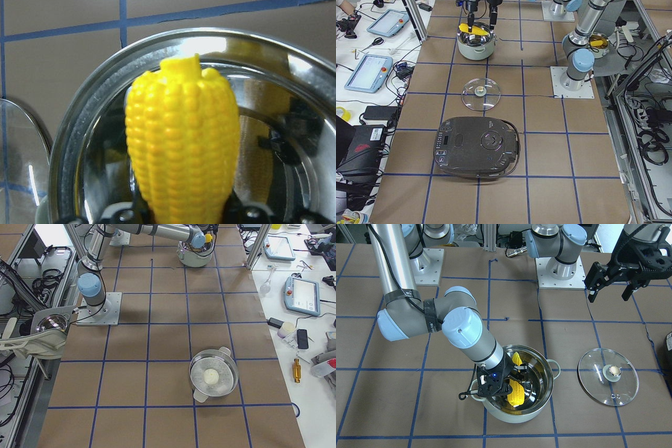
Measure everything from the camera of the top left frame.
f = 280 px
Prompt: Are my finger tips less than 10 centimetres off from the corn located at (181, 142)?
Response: Yes

